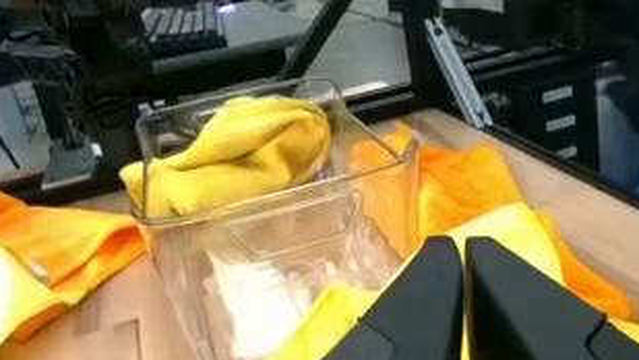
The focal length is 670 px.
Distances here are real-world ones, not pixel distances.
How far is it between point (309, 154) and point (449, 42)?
24.0 cm

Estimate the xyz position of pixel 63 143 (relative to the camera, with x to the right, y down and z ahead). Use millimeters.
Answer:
(-301, -44, 836)

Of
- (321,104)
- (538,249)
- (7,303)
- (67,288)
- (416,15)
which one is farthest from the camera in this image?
(416,15)

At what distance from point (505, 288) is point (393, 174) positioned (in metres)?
0.29

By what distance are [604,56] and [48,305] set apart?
2.321 feet

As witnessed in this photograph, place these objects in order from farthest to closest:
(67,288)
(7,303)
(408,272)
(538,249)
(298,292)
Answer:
(67,288)
(7,303)
(298,292)
(538,249)
(408,272)

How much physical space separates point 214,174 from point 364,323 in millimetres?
551

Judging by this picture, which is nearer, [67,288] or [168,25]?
[67,288]

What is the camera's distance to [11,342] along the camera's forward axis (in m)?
0.48

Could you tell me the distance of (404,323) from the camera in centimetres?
7.4

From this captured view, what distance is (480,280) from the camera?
8.7 cm

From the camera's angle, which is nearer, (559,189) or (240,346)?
(240,346)

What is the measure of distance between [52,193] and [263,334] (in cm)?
40.7

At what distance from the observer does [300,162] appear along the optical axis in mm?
642

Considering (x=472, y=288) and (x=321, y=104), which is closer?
(x=472, y=288)

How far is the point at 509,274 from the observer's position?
0.288ft

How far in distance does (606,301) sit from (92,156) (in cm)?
58.6

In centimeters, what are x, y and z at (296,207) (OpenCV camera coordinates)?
(-1.1, 1.5, 36.7)

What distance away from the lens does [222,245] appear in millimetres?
372

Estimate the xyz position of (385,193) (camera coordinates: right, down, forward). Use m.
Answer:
(0.038, 0.007, 0.379)

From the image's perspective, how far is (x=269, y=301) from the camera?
1.288 feet

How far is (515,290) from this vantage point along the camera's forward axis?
0.269 ft

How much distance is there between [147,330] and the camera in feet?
1.53
